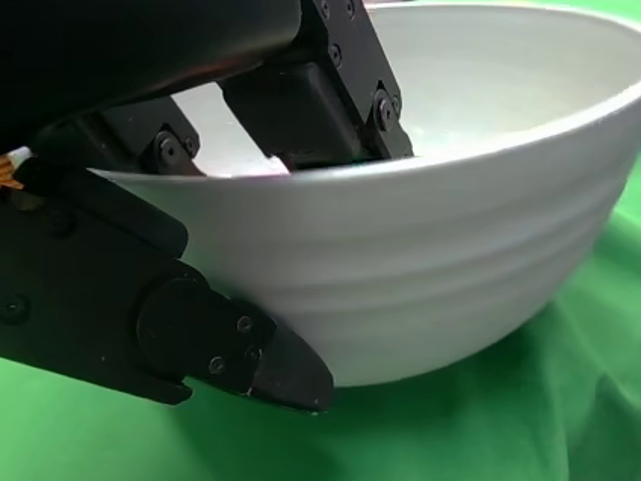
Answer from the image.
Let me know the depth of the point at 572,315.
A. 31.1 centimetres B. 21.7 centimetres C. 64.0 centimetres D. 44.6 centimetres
B
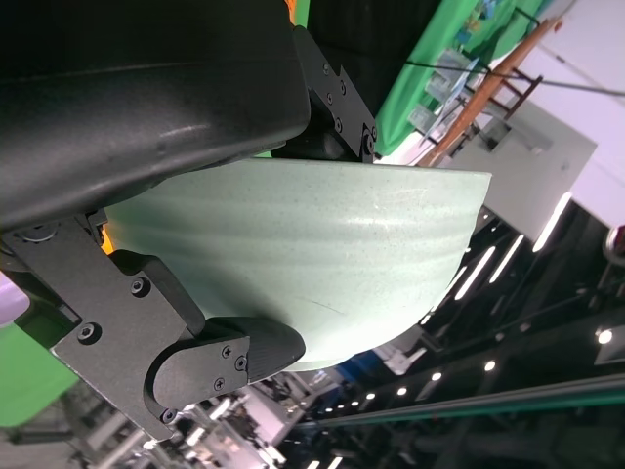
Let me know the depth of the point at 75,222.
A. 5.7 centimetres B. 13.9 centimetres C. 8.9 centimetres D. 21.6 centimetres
C
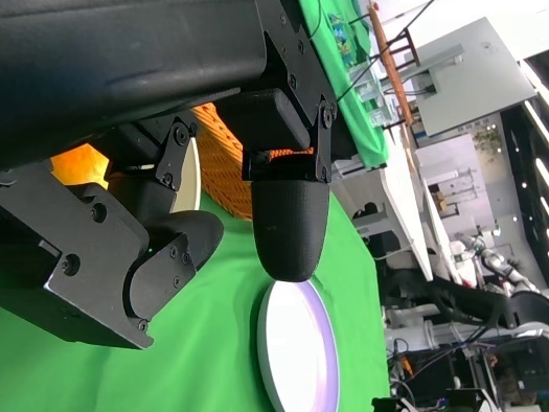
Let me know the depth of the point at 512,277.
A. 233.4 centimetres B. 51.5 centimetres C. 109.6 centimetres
A
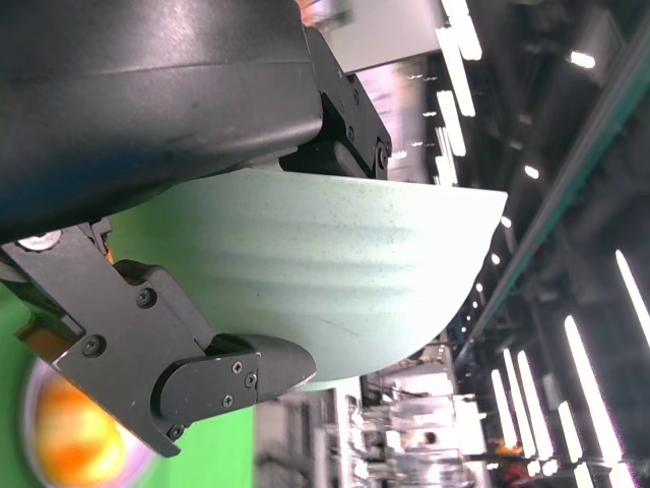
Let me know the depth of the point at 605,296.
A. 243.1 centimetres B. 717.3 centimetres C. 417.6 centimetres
C
